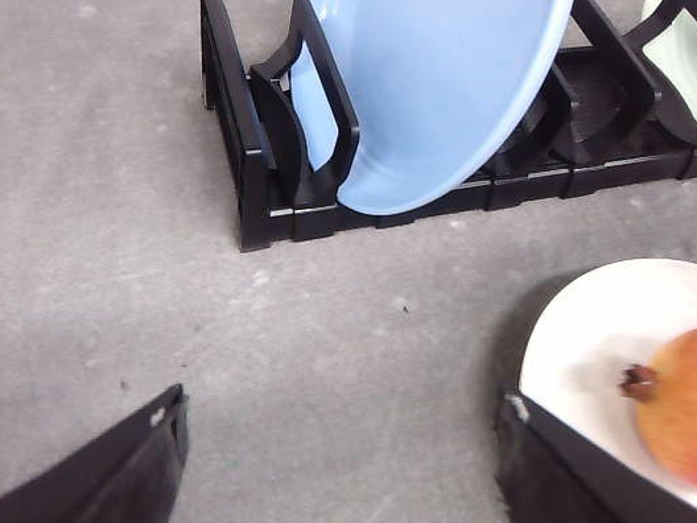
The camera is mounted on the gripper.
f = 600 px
Which sits in front relative to the camera, the white plate @ (589, 350) or point (471, 29)?
Point (471, 29)

Which sits in front relative to the camera, point (259, 503) or point (346, 333)?
Point (259, 503)

Compute the depth of point (405, 74) in camera coordinates.
Roughly 32.8 cm

the depth at point (556, 267)?
Roughly 36.1 cm

Tell me the distance from the camera to point (144, 149).
Roughly 35.6 cm

Camera-to-point (25, 89) range?
Roughly 36.4 cm

